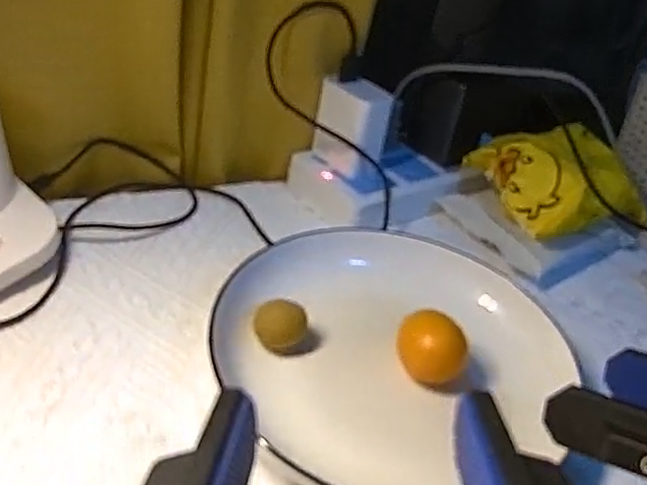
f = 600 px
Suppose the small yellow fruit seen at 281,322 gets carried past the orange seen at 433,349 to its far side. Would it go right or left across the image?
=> Right
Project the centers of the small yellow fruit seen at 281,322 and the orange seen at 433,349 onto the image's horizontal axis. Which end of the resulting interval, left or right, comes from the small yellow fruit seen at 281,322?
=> Left
